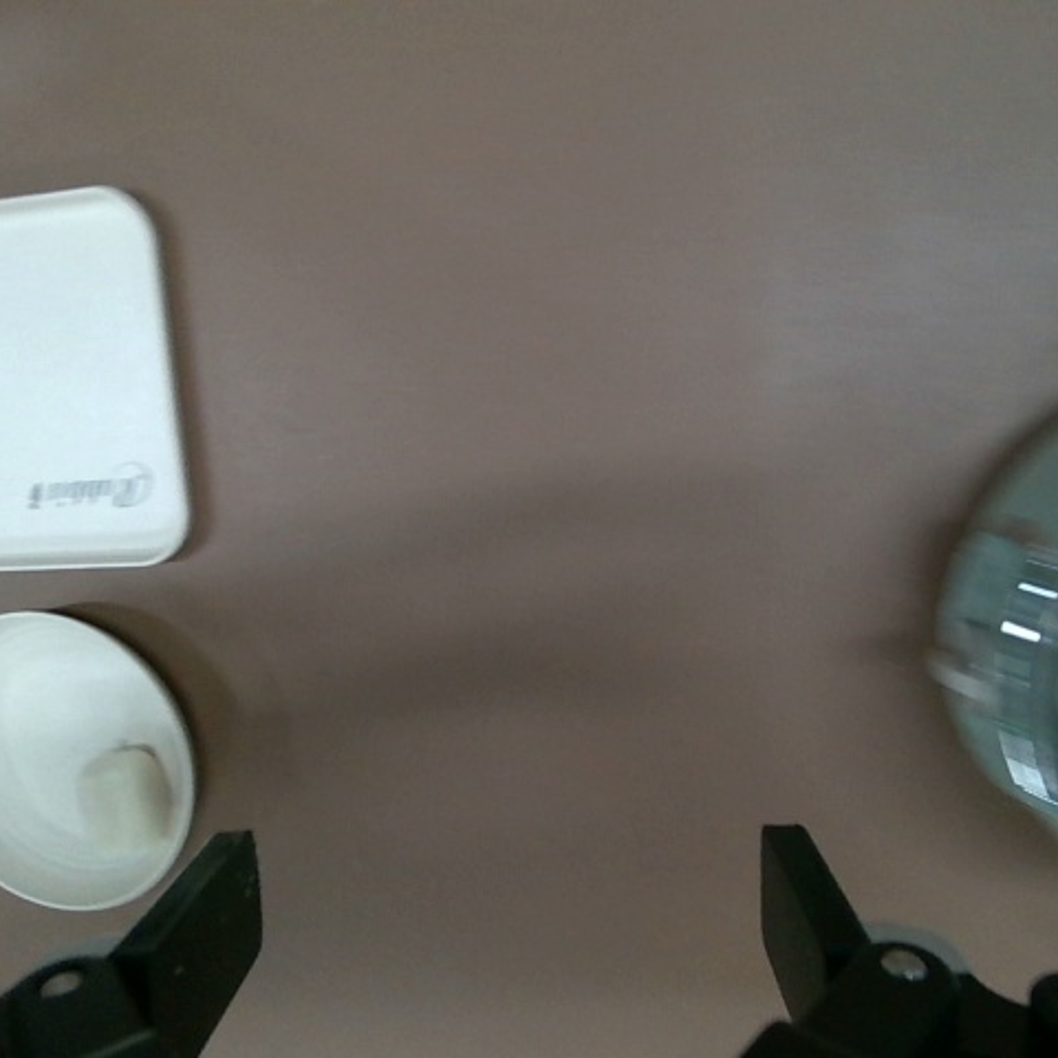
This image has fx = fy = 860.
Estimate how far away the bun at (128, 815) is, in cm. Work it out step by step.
True size ≈ 6.7 cm
Endpoints: (112, 751), (139, 853)
Size in the image = √((139 − 112)² + (853 − 751)²) = 106 px
Distance = focal length × true size / size in the image = 860 × 6.7 / 106 = 54.4 cm
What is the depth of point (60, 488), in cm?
52.1
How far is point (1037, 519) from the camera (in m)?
0.358
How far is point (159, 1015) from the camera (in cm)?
11.2
